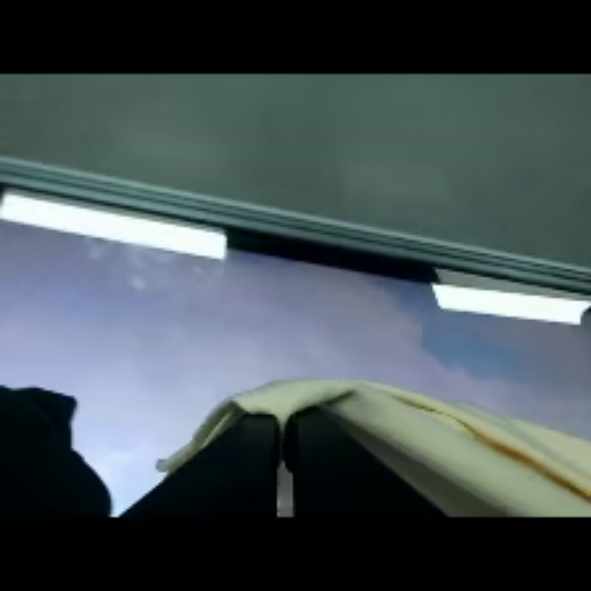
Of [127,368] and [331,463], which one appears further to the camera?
[127,368]

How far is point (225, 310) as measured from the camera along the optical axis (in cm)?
95.4

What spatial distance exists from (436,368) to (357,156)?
16.81 inches

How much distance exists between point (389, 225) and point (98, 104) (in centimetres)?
58.1

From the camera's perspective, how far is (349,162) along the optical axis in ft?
3.804

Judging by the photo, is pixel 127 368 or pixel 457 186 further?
pixel 457 186

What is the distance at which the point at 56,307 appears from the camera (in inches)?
35.10

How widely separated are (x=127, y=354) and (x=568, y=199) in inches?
33.31

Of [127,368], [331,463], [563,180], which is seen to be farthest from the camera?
[563,180]

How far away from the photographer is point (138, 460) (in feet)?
2.437

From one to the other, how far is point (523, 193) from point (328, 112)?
0.393 metres

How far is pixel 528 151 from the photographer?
3.704ft

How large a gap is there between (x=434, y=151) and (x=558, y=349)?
406mm

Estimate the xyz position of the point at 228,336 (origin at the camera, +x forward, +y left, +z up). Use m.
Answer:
(0.917, 0.068, -0.044)

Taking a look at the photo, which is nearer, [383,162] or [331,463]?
[331,463]

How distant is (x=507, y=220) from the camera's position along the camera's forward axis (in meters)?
1.202

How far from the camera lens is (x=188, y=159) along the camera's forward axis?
116.9 centimetres

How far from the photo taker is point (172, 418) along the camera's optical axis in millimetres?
793

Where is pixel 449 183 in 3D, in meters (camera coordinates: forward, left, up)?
(1.172, -0.322, 0.228)

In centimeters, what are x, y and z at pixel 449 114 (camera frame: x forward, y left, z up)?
(110.6, -30.4, 33.5)

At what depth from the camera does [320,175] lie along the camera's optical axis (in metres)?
1.174

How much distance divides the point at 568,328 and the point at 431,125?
16.68 inches

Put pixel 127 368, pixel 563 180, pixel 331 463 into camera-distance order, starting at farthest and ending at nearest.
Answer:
1. pixel 563 180
2. pixel 127 368
3. pixel 331 463
